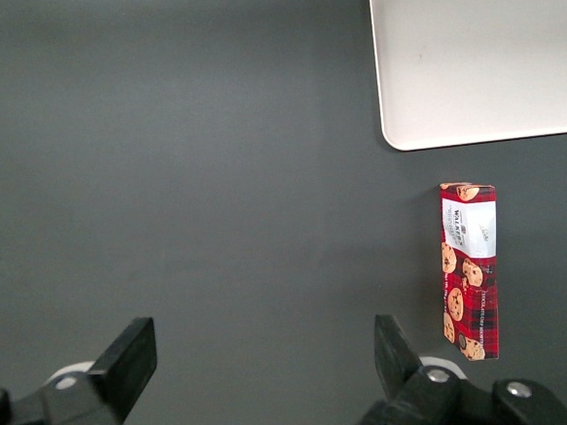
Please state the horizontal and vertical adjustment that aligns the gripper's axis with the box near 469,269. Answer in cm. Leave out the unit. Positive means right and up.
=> [25.2, -9.9]
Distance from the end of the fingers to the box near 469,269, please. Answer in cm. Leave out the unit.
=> 41.9
